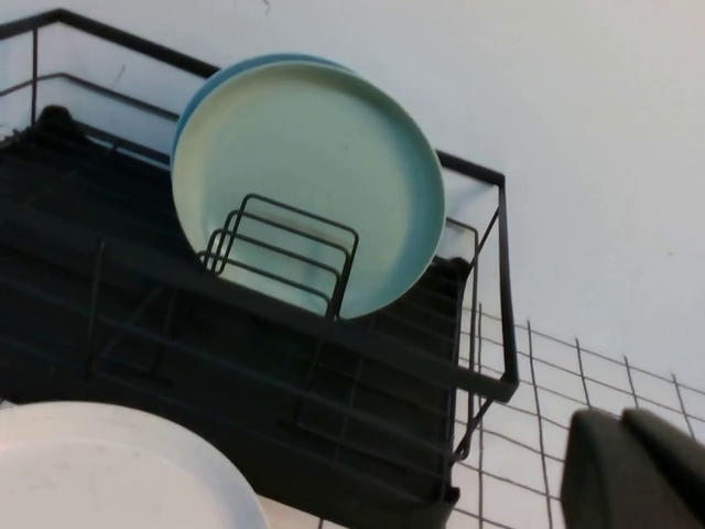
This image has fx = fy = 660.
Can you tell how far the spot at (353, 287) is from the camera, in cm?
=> 47.6
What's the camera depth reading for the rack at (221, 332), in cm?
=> 47.7
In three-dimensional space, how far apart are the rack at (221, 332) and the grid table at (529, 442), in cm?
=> 24.7
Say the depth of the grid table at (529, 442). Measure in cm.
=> 51.2
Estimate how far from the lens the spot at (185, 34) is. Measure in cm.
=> 54.8
